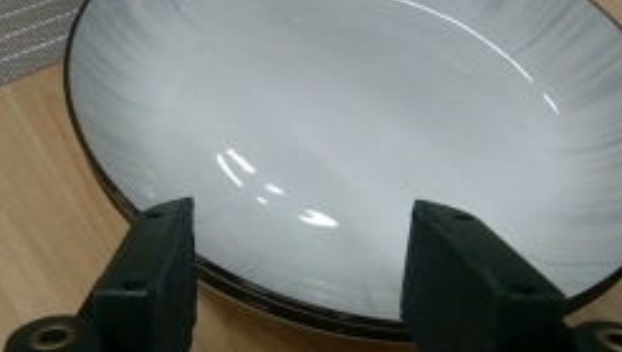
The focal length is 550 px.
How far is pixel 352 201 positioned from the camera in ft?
0.575

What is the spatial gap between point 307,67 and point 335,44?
1.7 cm

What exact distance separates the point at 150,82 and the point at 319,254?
0.080m

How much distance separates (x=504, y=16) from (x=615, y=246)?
108 mm

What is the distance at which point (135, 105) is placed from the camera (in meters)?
0.170

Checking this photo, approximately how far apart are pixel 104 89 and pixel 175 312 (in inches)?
3.95

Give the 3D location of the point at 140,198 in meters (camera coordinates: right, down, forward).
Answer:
(-0.045, 0.006, 0.142)

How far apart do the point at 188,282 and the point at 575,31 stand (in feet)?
0.569

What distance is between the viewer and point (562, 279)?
13.9cm

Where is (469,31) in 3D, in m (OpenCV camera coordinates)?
(0.059, -0.055, 0.224)

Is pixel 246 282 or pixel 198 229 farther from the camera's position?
pixel 198 229

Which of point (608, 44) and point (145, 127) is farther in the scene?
point (608, 44)

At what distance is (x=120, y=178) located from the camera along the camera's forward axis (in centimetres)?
13.8

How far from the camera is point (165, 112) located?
0.176 m

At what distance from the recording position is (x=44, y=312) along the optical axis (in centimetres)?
14.3

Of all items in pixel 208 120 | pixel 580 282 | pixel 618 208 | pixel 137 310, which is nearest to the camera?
pixel 137 310

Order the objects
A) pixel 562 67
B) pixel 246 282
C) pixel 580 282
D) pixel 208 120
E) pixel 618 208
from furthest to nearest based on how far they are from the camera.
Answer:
pixel 562 67, pixel 208 120, pixel 618 208, pixel 580 282, pixel 246 282

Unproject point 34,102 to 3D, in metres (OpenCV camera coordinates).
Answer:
(-0.101, -0.027, 0.192)

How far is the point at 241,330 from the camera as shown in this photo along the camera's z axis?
0.150m

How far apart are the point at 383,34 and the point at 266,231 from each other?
10.4 cm

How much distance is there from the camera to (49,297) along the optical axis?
0.481ft

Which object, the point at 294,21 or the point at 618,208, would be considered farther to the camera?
the point at 294,21

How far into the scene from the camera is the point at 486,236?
8.8 centimetres
